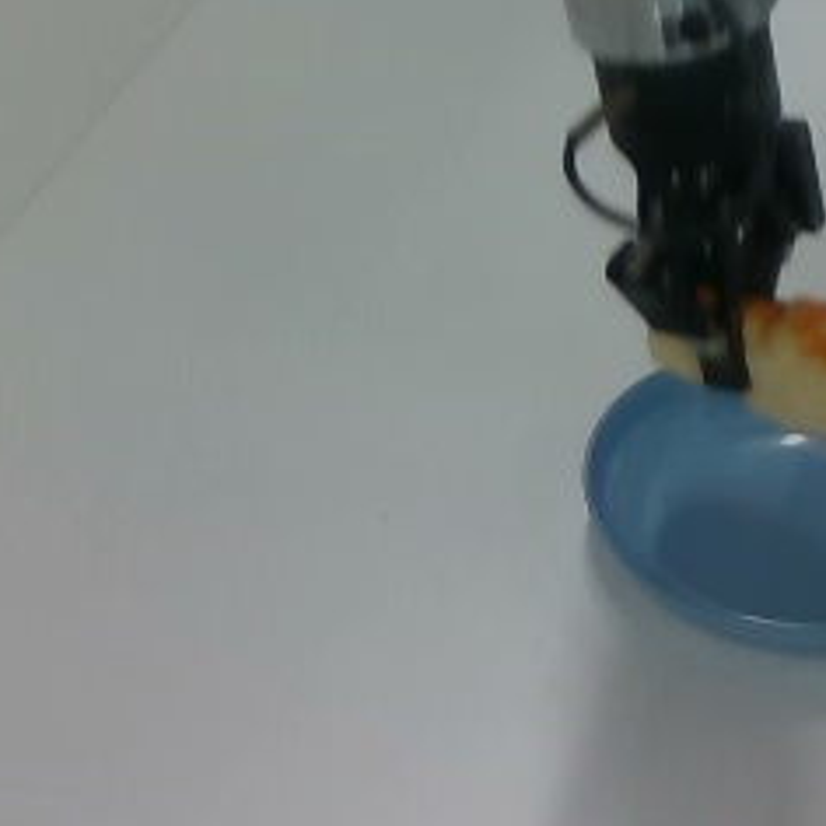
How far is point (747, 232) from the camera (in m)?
0.942
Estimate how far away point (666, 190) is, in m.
0.890
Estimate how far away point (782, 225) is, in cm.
95.9
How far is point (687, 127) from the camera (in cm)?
87.1
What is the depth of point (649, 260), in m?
0.885
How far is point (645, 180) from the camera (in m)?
0.895
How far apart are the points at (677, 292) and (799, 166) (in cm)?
10.3
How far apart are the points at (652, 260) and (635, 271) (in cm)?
0.9
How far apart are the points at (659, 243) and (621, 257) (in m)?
0.018
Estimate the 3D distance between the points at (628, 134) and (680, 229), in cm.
4.7
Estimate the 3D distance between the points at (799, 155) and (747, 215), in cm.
4.5
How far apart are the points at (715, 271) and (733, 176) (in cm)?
4.1
